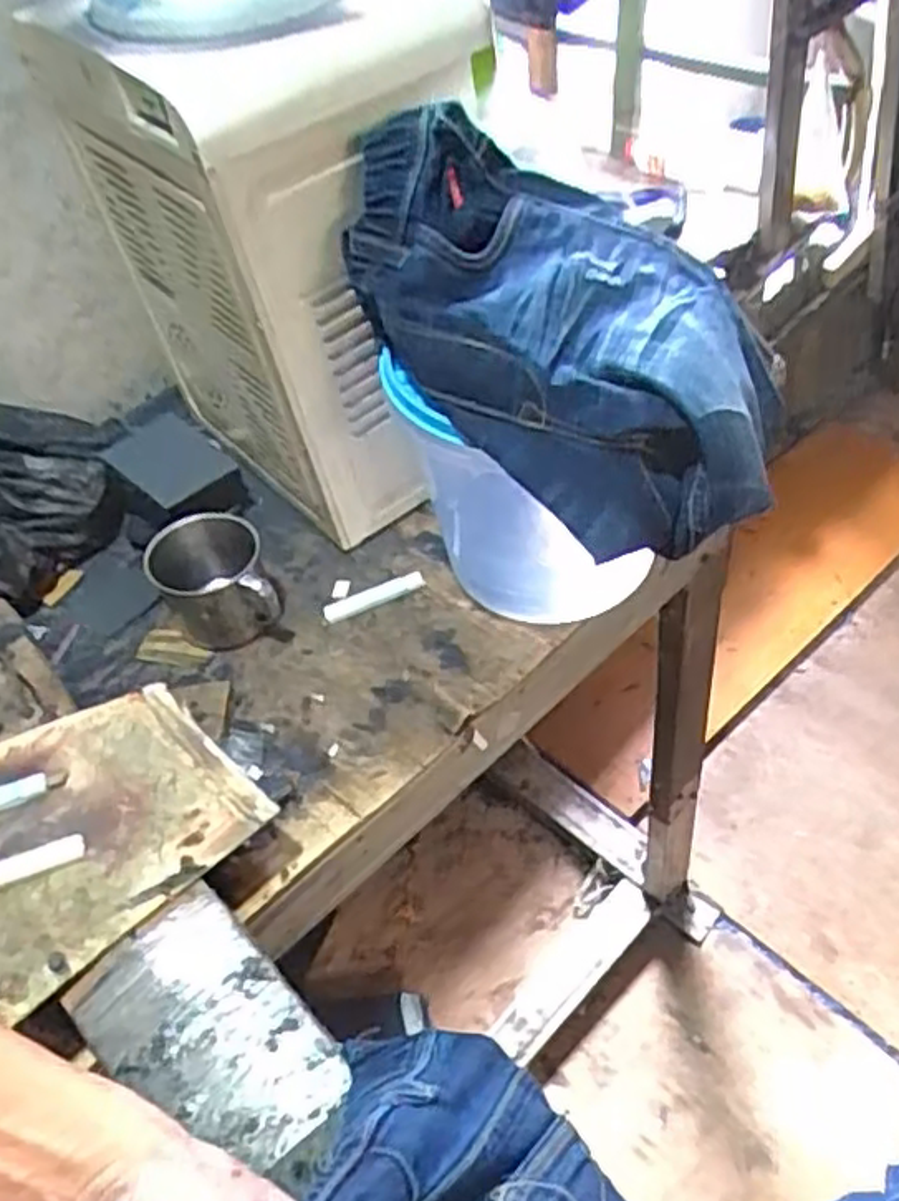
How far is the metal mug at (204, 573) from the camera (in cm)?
73.0
